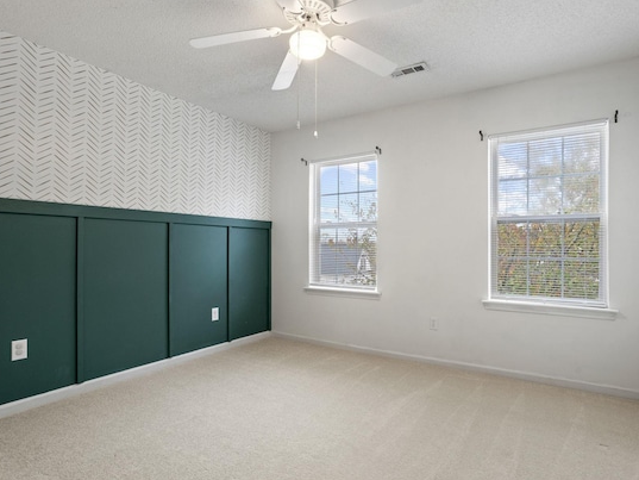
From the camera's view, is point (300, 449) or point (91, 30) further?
point (91, 30)

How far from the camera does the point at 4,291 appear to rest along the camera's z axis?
2674 millimetres

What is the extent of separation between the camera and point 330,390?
305 centimetres

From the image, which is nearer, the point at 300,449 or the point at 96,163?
the point at 300,449

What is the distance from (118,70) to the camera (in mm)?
3236

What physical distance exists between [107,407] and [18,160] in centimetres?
183

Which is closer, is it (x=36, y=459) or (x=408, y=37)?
(x=36, y=459)

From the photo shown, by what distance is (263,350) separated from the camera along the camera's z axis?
420 cm

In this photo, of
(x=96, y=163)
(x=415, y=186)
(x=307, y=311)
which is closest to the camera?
(x=96, y=163)

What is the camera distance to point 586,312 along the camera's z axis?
115 inches

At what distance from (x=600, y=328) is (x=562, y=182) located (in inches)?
46.3

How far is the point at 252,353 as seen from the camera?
4.11 m

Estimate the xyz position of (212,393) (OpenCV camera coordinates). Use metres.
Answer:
(-0.82, 1.18, 3.01)

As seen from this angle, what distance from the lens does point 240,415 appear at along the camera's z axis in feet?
8.61

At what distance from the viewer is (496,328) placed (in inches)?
131

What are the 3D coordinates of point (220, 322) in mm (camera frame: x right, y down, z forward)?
(-1059, 887, 4220)

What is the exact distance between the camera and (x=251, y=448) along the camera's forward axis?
2.19 m

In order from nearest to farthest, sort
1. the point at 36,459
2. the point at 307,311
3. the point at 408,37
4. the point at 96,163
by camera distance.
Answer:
1. the point at 36,459
2. the point at 408,37
3. the point at 96,163
4. the point at 307,311

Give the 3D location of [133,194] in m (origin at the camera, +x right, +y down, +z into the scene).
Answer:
(-1.63, -0.40, 3.48)

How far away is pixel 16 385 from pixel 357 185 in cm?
333

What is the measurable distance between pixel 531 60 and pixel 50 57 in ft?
11.6

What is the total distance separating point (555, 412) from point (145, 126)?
3978mm

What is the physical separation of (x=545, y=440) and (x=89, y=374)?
326 centimetres
